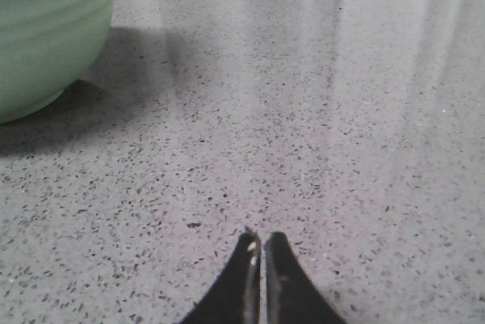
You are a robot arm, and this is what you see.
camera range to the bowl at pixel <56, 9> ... 20 centimeters
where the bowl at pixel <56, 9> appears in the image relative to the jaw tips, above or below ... Above
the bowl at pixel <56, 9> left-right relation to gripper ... Left
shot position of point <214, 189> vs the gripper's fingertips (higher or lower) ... Higher
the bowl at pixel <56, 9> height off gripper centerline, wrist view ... 7 centimeters up
